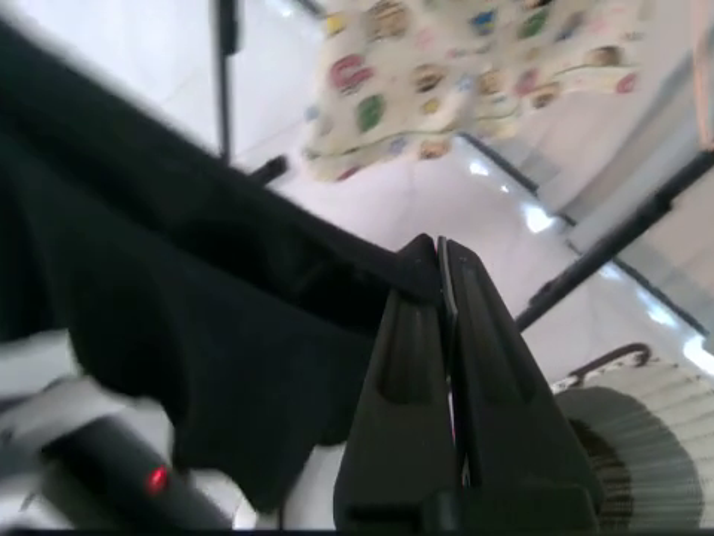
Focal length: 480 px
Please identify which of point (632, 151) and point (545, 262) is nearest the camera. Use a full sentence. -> Of point (632, 151) and point (545, 262), the shallower in depth is point (632, 151).
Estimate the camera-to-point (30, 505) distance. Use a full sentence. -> The z-distance from the camera to point (30, 505) is 0.48 meters.
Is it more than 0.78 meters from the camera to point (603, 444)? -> yep
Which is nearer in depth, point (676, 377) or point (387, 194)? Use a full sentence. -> Looking at point (676, 377) and point (387, 194), the camera sits closer to point (676, 377).
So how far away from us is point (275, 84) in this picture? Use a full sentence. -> The distance from the camera to point (275, 84) is 1.51 meters.
